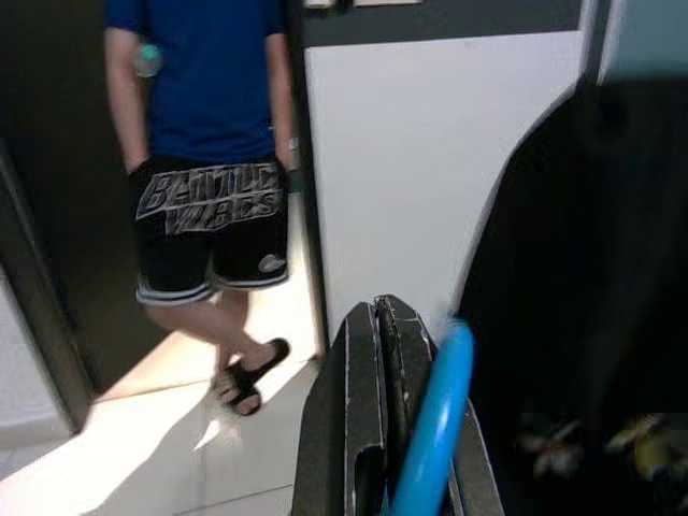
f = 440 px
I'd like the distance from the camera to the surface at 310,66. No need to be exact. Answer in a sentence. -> In camera coordinates, the surface at 310,66 has a depth of 1.00 metres.
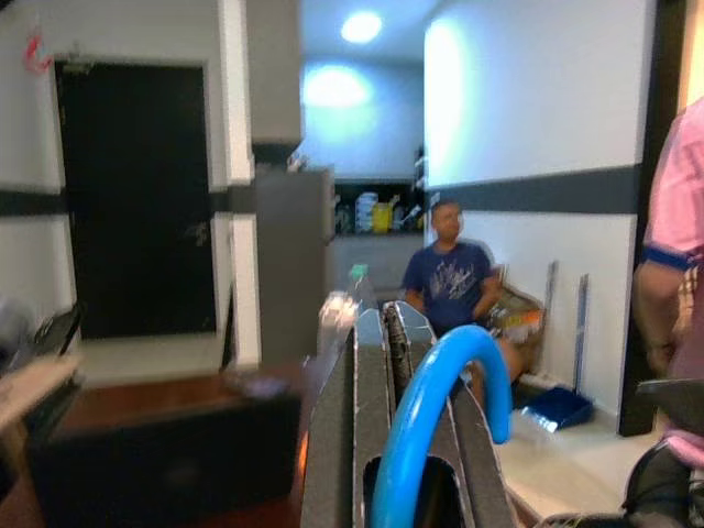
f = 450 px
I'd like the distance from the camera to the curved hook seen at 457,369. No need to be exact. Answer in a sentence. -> In camera coordinates, the curved hook seen at 457,369 has a depth of 0.07 metres.
